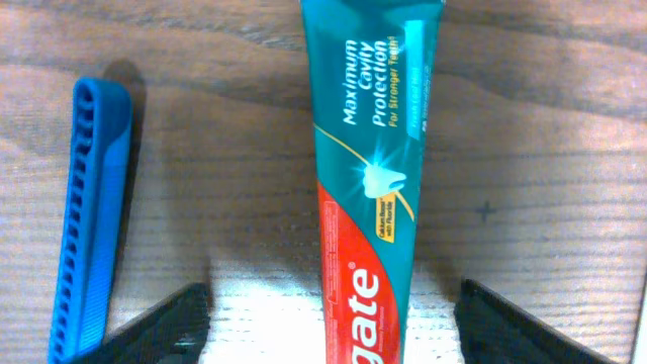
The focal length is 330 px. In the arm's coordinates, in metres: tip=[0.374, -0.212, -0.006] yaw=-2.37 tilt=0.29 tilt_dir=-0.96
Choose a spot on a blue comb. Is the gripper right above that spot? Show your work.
Blue comb: pixel (102, 114)
Going straight down, the gripper lands at: (322, 298)
Error right in the image ≈ -0.050 m
Error up in the image ≈ 0.052 m
Image right, in the arm's axes = (cos(yaw), sin(yaw)) = (cos(-2.37), sin(-2.37)) = (-0.717, -0.697)
Image up, in the arm's axes = (-sin(yaw), cos(yaw)) = (0.697, -0.717)
Move = error right × image right + error up × image up = -0.050 × (-0.717, -0.697) + 0.052 × (0.697, -0.717) = (0.072, -0.002) m
New position = tip + move = (0.374, -0.212) + (0.072, -0.002) = (0.446, -0.214) m
Length of the move = √(0.072² + (-0.002)²) = 0.072 m
Lined up (within 0.02 m)? 0.072 ≥ 0.02, so no
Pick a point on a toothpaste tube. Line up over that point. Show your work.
Toothpaste tube: pixel (369, 35)
Going straight down, the gripper lands at: (322, 298)
Error right in the image ≈ 0.010 m
Error up in the image ≈ 0.069 m
Image right, in the arm's axes = (cos(yaw), sin(yaw)) = (cos(-2.37), sin(-2.37)) = (-0.717, -0.697)
Image up, in the arm's axes = (-sin(yaw), cos(yaw)) = (0.697, -0.717)
Move = error right × image right + error up × image up = 0.010 × (-0.717, -0.697) + 0.069 × (0.697, -0.717) = (0.041, -0.056) m
New position = tip + move = (0.374, -0.212) + (0.041, -0.056) = (0.415, -0.268) m
Length of the move = √(0.041² + (-0.056)²) = 0.069 m
Lined up before moving (within 0.02 m)? 0.069 ≥ 0.02, so no
